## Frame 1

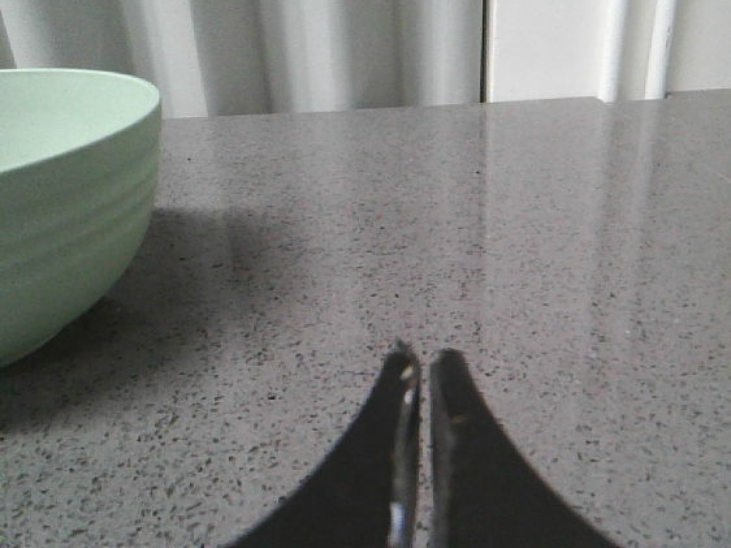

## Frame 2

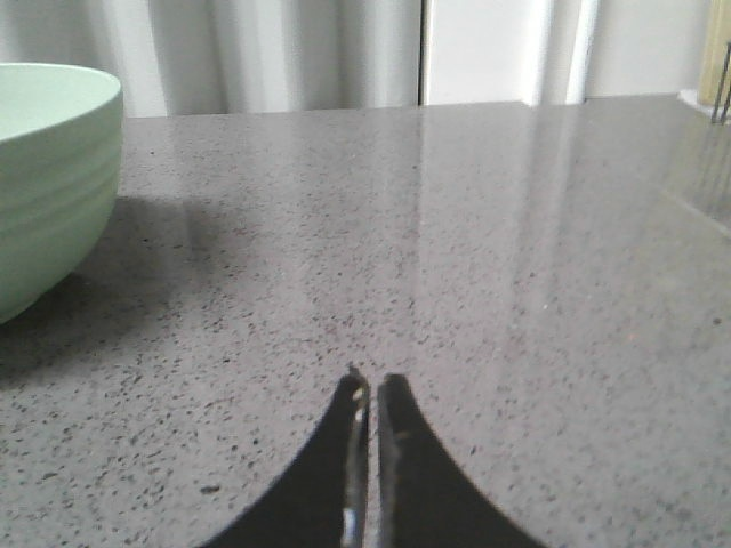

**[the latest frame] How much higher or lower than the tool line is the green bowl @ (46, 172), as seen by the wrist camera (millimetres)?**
up 28 mm

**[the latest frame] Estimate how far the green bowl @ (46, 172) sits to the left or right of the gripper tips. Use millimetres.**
left 121 mm

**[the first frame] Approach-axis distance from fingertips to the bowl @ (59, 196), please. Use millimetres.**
around 109 mm

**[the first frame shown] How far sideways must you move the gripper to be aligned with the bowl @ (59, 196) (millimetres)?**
left 121 mm

